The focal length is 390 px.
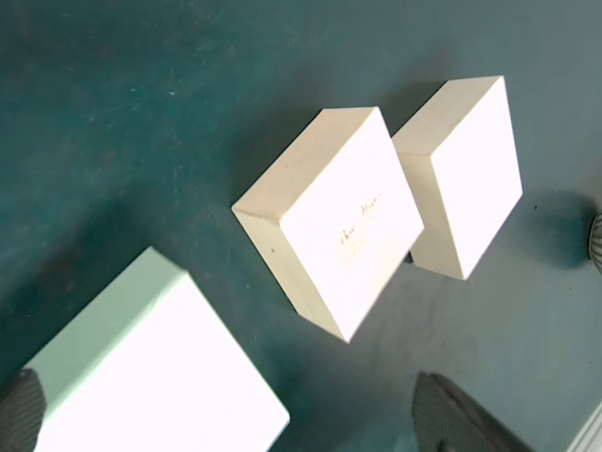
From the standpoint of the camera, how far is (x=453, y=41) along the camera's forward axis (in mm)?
293

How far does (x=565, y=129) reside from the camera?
18.33 inches

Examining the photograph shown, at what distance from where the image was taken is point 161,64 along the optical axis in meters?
0.149

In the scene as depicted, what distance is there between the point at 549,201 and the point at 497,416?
0.703 feet

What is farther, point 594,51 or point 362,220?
point 594,51

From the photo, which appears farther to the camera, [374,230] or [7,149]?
[374,230]

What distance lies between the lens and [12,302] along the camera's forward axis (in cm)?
12.8

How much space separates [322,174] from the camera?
17.5cm

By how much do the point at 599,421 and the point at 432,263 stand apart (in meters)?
0.601

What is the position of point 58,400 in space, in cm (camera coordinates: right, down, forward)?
(-7.5, 5.0, 11.4)

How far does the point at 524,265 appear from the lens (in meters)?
0.447

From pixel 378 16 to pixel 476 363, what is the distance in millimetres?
306

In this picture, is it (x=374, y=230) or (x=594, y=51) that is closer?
(x=374, y=230)

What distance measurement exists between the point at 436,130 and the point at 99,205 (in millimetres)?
199

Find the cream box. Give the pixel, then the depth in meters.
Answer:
(346, 221), 0.190 meters

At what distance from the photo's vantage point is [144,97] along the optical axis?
0.146 meters

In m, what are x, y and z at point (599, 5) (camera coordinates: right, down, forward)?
(0.332, -0.237, 0.482)

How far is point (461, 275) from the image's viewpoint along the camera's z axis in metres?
0.277
